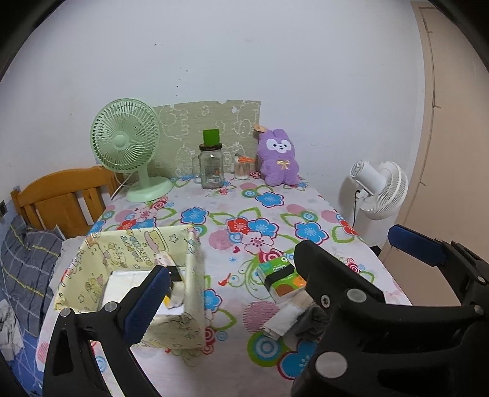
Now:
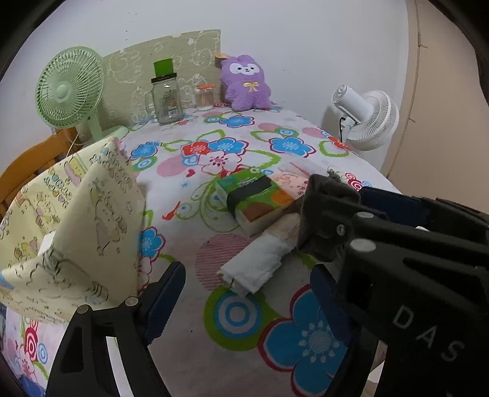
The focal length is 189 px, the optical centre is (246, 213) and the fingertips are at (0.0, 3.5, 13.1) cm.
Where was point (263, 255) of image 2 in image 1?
[286, 317]
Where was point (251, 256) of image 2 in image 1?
[280, 317]
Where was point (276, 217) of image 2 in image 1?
[295, 293]
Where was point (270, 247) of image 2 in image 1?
[291, 312]
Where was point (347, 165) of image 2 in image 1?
[350, 250]
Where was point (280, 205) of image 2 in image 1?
[299, 287]
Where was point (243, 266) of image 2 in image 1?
[276, 323]
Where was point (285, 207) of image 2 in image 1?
[301, 288]
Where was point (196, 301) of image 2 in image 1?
[243, 339]
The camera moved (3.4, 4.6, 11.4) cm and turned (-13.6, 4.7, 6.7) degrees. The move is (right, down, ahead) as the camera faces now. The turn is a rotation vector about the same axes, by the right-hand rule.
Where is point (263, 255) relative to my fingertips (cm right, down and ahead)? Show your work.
Match in image 1: (286, 317)
Lens distortion: too large to triangulate
Depth ≈ 14.4 cm
Right of the camera = (x - centre x) * depth / focal length = (263 - 246) * 14.4 / 189 = 1.3 cm
Down from the camera = (y - centre y) * depth / focal length = (255 - 213) * 14.4 / 189 = 3.2 cm
From the fingertips = (right, down, depth) - fingertips = (1.3, 3.2, 14.4) - (0.0, 3.5, 13.1) = (1.3, -0.3, 1.3) cm
Would the fingertips close on that exact spot? maybe
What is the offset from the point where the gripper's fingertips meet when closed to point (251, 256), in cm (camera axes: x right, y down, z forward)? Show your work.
Match in image 1: (280, 317)
Lens distortion: too large to triangulate
Depth ≈ 14.4 cm
Right of the camera = (x - centre x) * depth / focal length = (251 - 246) * 14.4 / 189 = 0.4 cm
Down from the camera = (y - centre y) * depth / focal length = (256 - 213) * 14.4 / 189 = 3.3 cm
From the fingertips = (right, down, depth) - fingertips = (0.4, 3.3, 14.4) - (0.0, 3.5, 13.1) = (0.4, -0.2, 1.3) cm
Would the fingertips close on that exact spot? maybe
